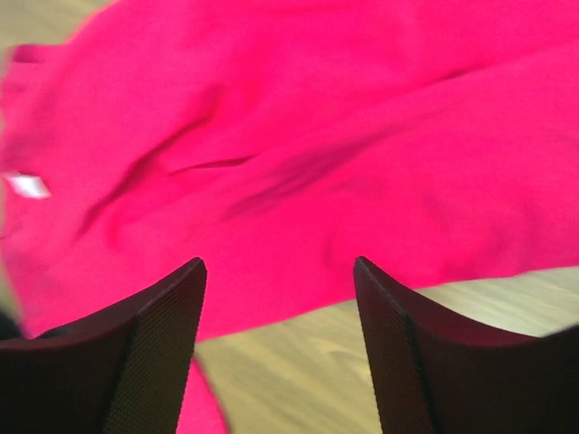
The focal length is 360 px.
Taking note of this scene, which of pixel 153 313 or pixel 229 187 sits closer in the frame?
pixel 153 313

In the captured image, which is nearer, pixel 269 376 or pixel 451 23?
pixel 451 23

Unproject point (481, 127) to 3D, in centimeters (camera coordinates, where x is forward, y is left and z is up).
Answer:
(22.1, -11.8, 5.7)

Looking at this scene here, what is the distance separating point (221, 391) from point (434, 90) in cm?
29.7

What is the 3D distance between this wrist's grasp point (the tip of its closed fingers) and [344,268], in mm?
125

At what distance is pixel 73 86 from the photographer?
1.051ft

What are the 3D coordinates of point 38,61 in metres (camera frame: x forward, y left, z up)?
(0.340, 0.243, 0.153)

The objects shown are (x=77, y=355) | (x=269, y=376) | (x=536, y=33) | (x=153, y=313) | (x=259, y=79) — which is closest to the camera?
(x=77, y=355)

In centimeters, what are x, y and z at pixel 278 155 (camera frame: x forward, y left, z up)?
(27.0, 1.0, 4.8)

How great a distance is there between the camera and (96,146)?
13.09 inches

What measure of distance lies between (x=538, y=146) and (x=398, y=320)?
18.7cm

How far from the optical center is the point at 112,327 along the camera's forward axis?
80 mm

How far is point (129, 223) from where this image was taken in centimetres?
33.1

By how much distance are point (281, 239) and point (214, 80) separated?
0.436 ft

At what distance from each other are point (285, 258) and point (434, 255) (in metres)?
0.11

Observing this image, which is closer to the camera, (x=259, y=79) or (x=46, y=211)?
(x=259, y=79)

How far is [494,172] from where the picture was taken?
0.22 m

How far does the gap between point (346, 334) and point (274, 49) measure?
0.22 metres

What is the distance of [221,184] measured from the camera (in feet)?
0.95

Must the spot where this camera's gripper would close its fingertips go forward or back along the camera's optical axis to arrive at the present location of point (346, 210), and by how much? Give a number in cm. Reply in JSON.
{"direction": "forward", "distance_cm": 10.8}

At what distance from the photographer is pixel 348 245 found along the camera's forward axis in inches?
10.26

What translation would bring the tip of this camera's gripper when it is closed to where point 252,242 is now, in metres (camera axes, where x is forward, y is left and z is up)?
(0.139, 0.026, 0.001)

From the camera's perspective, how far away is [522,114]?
212mm

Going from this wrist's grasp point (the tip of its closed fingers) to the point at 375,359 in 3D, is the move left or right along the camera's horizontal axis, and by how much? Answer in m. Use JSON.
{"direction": "right", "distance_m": 0.032}

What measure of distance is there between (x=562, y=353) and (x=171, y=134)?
11.72 inches

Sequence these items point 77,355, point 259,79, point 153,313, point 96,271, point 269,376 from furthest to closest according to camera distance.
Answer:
1. point 96,271
2. point 269,376
3. point 259,79
4. point 153,313
5. point 77,355

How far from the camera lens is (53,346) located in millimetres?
61
